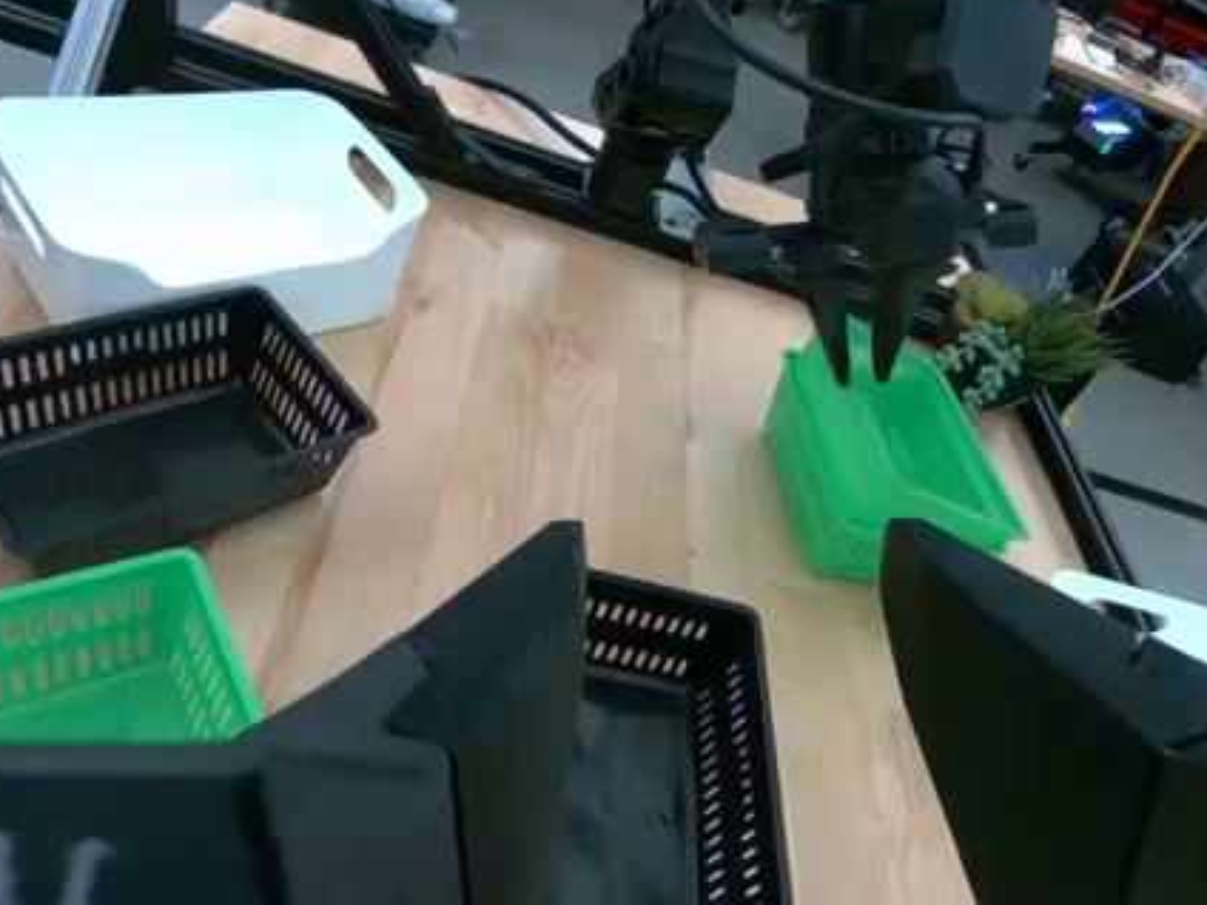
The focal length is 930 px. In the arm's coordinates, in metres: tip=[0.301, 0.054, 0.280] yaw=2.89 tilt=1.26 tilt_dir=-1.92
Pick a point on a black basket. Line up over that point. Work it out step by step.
Black basket: pixel (143, 422)
Going straight down, the gripper lands: below the picture
Offset right in the picture ~ -0.179 m
Offset up in the picture ~ 0.259 m
Picture right, in the arm's axes = (cos(yaw), sin(yaw)) = (cos(2.89), sin(2.89)) = (-0.969, 0.249)
Picture up, in the arm's axes = (-sin(yaw), cos(yaw)) = (-0.249, -0.969)
Move = offset right * picture right + offset up * picture up = -0.179 * (-0.969, 0.249) + 0.259 * (-0.249, -0.969) = (0.109, -0.296) m
New position = tip + move = (0.301, 0.054) + (0.109, -0.296) = (0.410, -0.242) m
Distance to move = sqrt(0.109**2 + (-0.296)**2) = 0.315 m
Already lined up (within 0.02 m)? 0.315 >= 0.02, so no
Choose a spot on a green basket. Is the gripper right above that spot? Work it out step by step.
Green basket: pixel (81, 658)
Going straight down, the gripper lands: below the picture
Offset right in the picture ~ -0.147 m
Offset up in the picture ~ 0.126 m
Picture right, in the arm's axes = (cos(yaw), sin(yaw)) = (cos(2.89), sin(2.89)) = (-0.969, 0.249)
Picture up, in the arm's axes = (-sin(yaw), cos(yaw)) = (-0.249, -0.969)
Move = offset right * picture right + offset up * picture up = -0.147 * (-0.969, 0.249) + 0.126 * (-0.249, -0.969) = (0.111, -0.159) m
New position = tip + move = (0.301, 0.054) + (0.111, -0.159) = (0.412, -0.105) m
Distance to move = sqrt(0.111**2 + (-0.159)**2) = 0.194 m
Lined up (within 0.02 m)? 0.194 >= 0.02, so no
